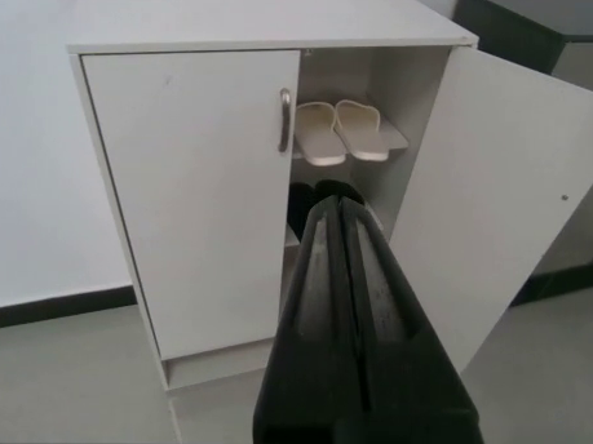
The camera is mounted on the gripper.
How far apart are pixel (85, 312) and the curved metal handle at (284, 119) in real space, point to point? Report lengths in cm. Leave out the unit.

57.8

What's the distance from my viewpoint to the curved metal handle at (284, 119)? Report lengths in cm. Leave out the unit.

39.1

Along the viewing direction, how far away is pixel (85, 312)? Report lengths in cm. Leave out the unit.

75.7

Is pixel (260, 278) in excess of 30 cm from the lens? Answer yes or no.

yes

